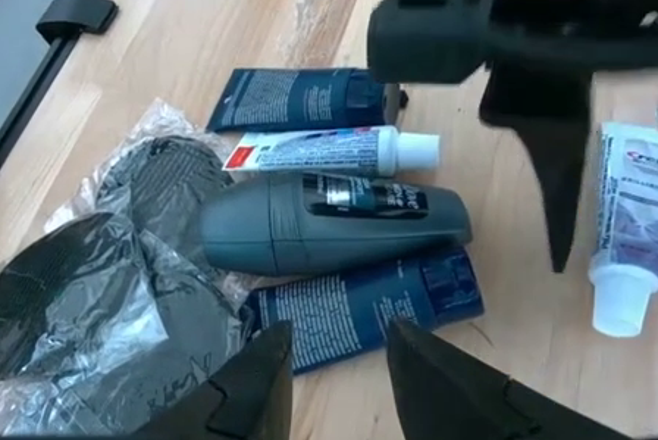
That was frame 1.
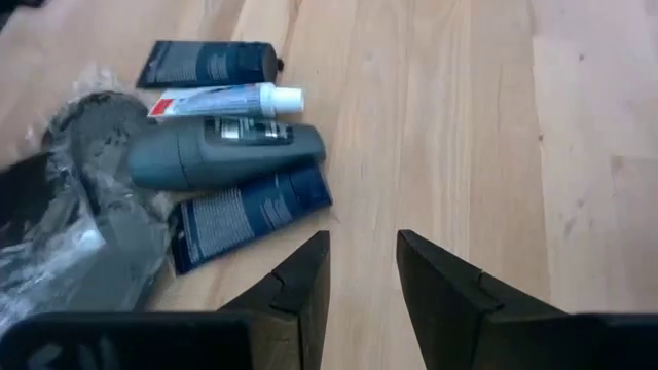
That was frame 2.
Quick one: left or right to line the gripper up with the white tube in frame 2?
Left.
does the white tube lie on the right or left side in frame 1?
Right.
